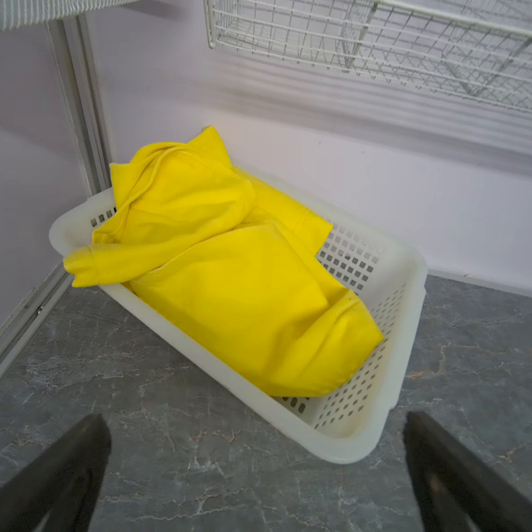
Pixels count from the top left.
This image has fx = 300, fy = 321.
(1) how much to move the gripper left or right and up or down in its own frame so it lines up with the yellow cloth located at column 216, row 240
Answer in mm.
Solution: 28 millimeters to the left, 24 millimeters down
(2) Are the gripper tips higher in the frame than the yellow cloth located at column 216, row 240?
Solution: no
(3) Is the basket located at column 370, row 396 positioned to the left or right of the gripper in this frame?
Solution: right
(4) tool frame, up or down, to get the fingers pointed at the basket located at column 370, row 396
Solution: down
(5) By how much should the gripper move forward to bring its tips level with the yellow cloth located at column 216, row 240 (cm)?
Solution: 20.6 centimeters
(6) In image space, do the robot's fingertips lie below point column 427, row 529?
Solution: no
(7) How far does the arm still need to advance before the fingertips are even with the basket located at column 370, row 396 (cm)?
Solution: 10.1 centimeters
